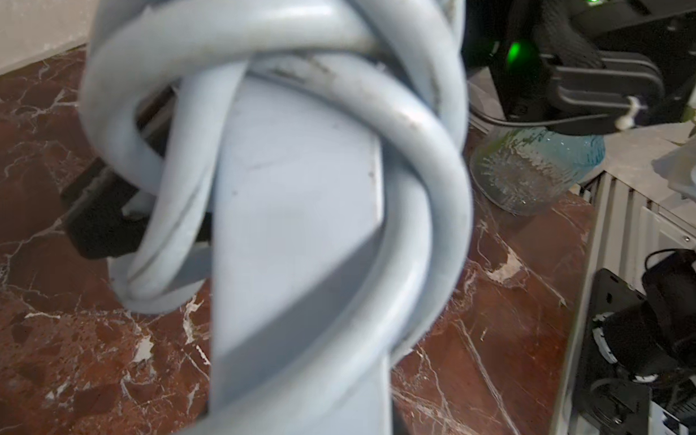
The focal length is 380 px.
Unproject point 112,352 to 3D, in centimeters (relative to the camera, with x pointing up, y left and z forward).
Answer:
(-10.7, 20.3, 31.4)

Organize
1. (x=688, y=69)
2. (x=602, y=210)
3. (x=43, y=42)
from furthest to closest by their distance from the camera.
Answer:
(x=602, y=210)
(x=43, y=42)
(x=688, y=69)

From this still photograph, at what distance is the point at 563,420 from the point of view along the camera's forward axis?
434mm

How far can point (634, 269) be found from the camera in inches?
23.34

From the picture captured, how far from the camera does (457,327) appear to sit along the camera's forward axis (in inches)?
17.60

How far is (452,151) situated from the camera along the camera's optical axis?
0.220ft

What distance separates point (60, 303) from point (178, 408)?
5.40 inches

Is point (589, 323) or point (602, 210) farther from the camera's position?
point (602, 210)

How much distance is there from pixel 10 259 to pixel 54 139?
14.2 cm

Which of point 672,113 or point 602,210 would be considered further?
point 602,210

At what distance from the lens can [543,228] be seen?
1.903 ft

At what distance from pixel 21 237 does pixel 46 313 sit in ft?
0.265

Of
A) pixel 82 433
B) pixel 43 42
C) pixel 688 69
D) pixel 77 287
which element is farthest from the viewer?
pixel 43 42

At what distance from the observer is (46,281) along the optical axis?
32.0cm

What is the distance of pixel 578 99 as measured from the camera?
16.6 cm

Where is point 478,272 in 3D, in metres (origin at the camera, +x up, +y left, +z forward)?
(-0.060, -0.154, 0.497)

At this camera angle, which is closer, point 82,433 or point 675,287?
point 82,433

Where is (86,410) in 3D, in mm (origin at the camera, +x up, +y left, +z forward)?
(-141, 207, 290)

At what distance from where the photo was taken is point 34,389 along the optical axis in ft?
0.928

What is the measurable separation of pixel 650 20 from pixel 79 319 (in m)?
0.418

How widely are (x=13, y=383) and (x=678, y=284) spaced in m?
0.577

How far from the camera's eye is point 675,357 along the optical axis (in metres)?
0.419

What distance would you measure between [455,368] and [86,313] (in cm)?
35.8
